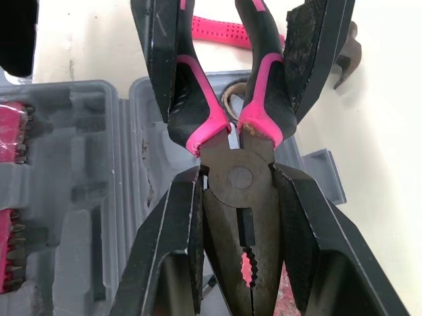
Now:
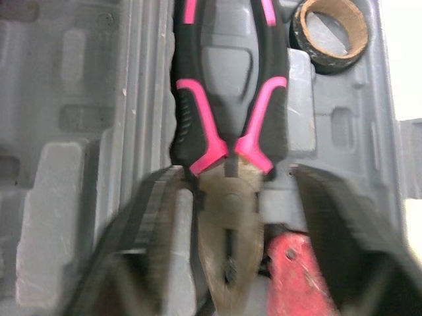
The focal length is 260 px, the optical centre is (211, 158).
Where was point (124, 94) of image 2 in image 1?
[113, 173]
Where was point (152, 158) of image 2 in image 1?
[135, 212]
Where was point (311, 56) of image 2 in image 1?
[236, 124]
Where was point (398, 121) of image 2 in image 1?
[301, 157]
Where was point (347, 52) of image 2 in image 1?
hidden
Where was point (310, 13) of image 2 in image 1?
[233, 95]
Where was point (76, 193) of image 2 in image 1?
[88, 244]
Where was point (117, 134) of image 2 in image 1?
[111, 200]
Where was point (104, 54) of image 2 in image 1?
[97, 148]
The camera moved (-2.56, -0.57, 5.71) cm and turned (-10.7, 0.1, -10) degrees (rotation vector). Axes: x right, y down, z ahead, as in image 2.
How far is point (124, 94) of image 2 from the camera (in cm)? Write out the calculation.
Match in image 1: (113, 173)
Lens distortion: small
With the camera's turn undone = (113, 173) rotated by (10.7, -0.1, 10) degrees = (114, 107)
Disparity in y = 107 − 94 = 13 px
Pixels from centre = 107 − 158 = -51 px
Depth = (focal length × move down − pixels from centre × move ahead) ÷ disparity = (260 × (-0.57) − (-51) × 5.71) ÷ 13 = (-148.2 − (-291.21)) ÷ 13 = 143.01 ÷ 13 = 11.0 cm
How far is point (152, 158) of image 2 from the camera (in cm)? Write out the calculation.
Match in image 1: (135, 212)
Lens distortion: small
With the camera's turn undone = (135, 212) rotated by (10.7, -0.1, 10) degrees = (132, 149)
Disparity in x = 132 − 152 = -20 px
Pixels from centre = 132 − 211 = -79 px
Depth = (focal length × move right − pixels from centre × move ahead) ÷ disparity = (260 × (-2.56) − (-79) × 5.71) ÷ (-20) = (-665.6 − (-451.09)) ÷ (-20) = -214.51 ÷ (-20) = 10.7 cm
